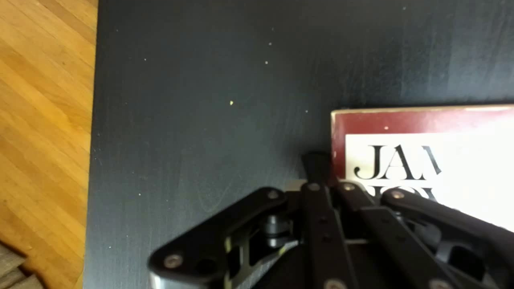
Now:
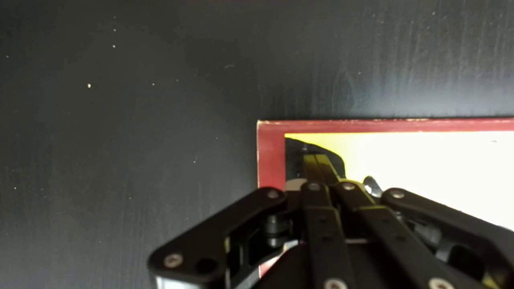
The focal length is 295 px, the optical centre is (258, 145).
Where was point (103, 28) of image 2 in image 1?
[256, 40]
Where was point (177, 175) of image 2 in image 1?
hidden
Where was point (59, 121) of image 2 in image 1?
[192, 135]
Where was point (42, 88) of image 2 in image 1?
[178, 98]
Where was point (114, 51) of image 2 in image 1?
[265, 69]
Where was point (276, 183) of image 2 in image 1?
hidden
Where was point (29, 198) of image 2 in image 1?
[151, 206]
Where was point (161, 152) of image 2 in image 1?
hidden
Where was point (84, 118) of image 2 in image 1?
[220, 136]
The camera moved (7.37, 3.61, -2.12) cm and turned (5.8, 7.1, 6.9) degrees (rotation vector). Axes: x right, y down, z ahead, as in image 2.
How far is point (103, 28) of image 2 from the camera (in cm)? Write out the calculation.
Same point in image 1: (256, 40)
Lens distortion: small
Without the rotation = (256, 40) rotated by (-5.8, -7.1, -6.9) degrees = (209, 75)
Parallax in x = 209 - 103 = 106 px
Pixels from centre = 209 - 258 = -49 px
Depth = (focal length * move right - pixels from centre * move ahead) / parallax = (295 * 7.37 - (-49) * (-2.12)) / 106 = (2174.15 - 103.88) / 106 = 2070.27 / 106 = 19.5 cm
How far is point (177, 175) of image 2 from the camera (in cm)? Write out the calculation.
Same point in image 1: hidden, so can't triangulate
Depth by eye ~ 19.9 cm
